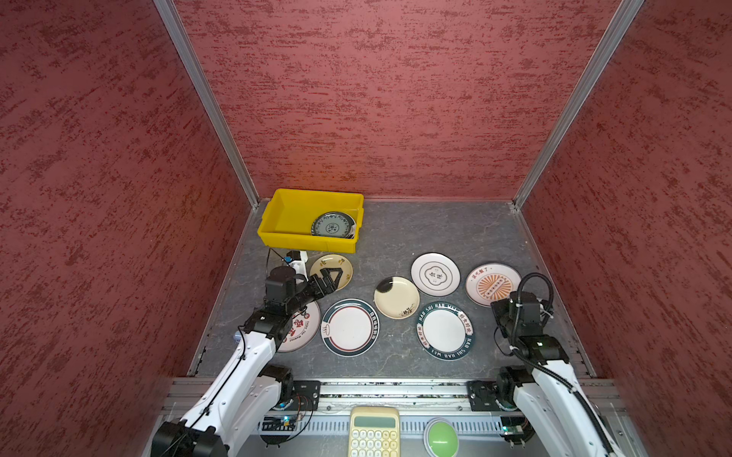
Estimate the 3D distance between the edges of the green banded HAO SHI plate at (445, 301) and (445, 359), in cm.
17.9
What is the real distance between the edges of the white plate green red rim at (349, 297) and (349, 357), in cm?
18.6
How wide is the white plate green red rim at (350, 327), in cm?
18.6
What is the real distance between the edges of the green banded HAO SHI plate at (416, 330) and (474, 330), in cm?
18.1
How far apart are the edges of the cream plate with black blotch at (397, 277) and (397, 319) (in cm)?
14.4
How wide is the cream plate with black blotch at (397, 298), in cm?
15.6
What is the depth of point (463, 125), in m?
0.997
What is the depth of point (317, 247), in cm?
105.6
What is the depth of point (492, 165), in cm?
114.7
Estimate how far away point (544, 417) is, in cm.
56.8
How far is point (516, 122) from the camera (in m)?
0.998
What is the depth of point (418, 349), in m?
0.839
